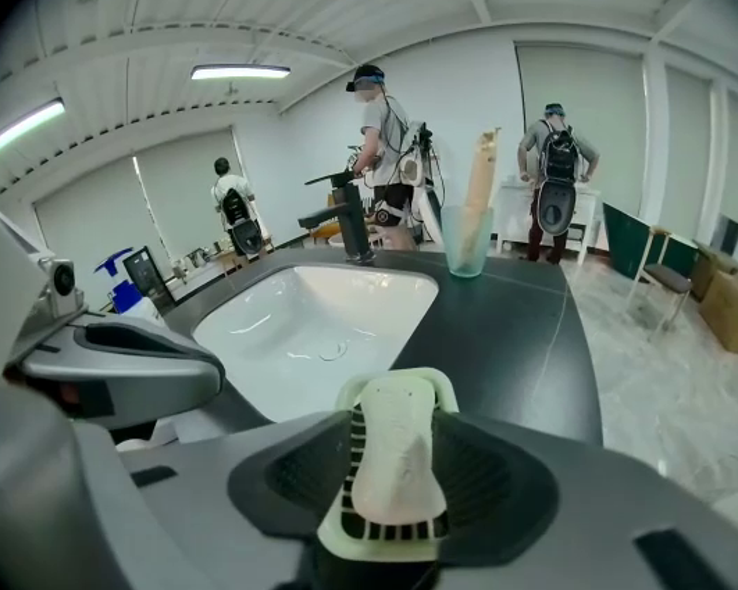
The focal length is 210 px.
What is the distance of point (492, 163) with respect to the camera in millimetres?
193

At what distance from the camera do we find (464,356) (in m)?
0.174

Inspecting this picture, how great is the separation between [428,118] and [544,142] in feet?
5.093

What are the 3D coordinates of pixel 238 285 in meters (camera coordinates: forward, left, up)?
(0.514, 0.345, 0.029)

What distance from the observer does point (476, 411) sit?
0.127 m

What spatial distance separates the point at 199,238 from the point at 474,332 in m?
4.132

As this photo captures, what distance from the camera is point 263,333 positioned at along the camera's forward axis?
1.538ft

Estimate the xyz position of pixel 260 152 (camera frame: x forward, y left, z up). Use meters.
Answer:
(3.217, 1.979, 2.573)

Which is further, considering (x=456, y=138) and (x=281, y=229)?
(x=281, y=229)

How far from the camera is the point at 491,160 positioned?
0.190 metres

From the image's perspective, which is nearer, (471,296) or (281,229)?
(471,296)

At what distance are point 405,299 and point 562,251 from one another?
6.821 feet

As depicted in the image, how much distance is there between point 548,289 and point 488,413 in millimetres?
210

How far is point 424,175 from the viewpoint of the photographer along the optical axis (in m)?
1.151

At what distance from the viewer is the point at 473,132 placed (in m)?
1.902

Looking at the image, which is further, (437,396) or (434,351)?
(434,351)

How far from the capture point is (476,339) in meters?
0.188
